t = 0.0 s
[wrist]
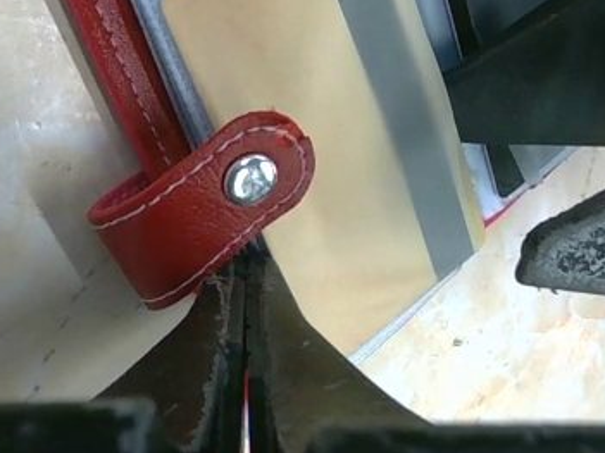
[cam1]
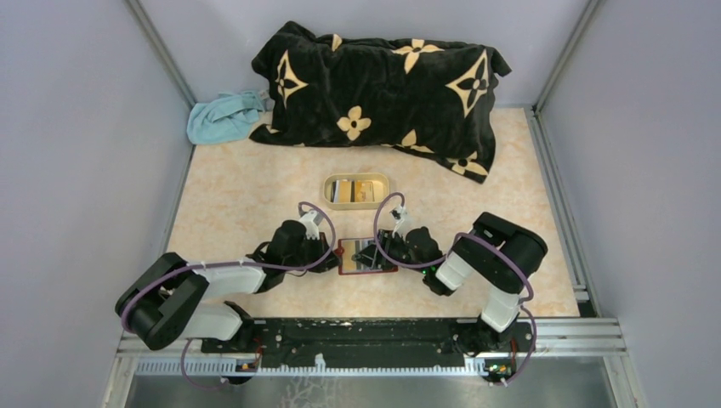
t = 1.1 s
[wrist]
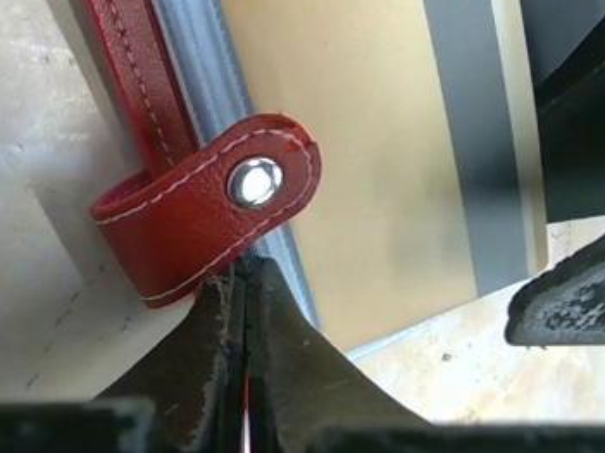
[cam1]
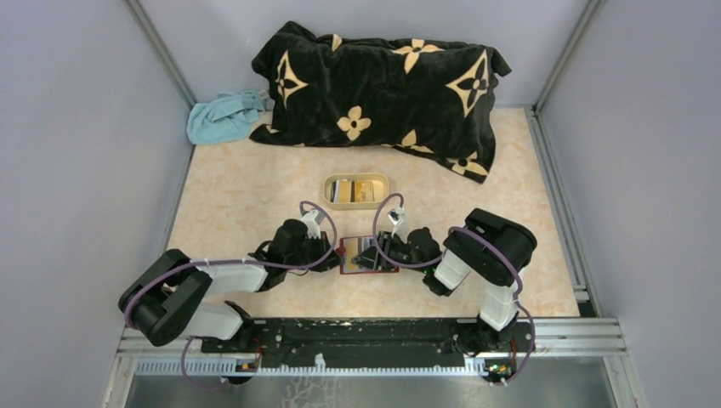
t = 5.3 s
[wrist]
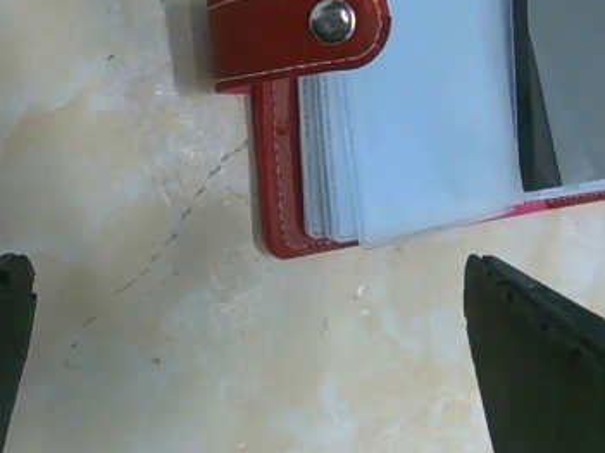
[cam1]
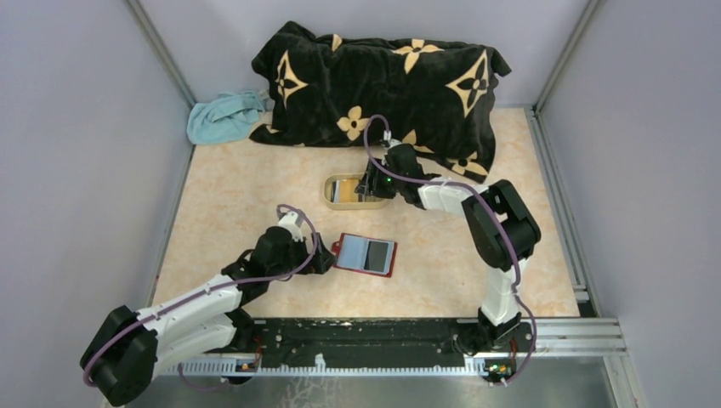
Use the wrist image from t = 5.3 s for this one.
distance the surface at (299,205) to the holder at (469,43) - 6.9 centimetres
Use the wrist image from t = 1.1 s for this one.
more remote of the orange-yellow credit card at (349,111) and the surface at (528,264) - The surface at (528,264)
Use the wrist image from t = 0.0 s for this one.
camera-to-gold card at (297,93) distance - 14.6 centimetres
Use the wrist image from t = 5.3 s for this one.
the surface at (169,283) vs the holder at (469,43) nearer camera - The surface at (169,283)
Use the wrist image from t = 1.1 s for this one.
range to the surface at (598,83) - 15.4 centimetres
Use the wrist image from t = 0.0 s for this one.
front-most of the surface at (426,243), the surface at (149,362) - The surface at (149,362)
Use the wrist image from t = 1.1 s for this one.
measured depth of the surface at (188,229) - 12.5 centimetres
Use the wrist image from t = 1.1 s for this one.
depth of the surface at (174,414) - 7.6 centimetres
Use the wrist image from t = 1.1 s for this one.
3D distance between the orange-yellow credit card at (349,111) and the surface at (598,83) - 5.4 centimetres
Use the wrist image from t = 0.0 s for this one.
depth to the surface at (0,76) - 12.0 centimetres
